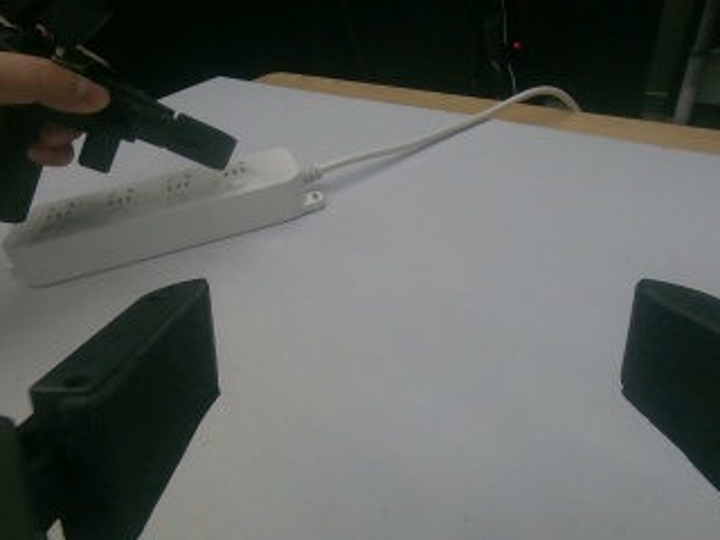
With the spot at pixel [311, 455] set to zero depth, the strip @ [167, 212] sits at 12.7 cm.
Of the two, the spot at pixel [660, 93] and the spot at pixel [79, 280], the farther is the spot at pixel [660, 93].
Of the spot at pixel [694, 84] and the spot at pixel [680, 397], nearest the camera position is the spot at pixel [680, 397].
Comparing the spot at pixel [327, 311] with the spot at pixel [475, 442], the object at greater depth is the spot at pixel [327, 311].
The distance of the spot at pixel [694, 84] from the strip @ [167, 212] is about 172.2 cm.
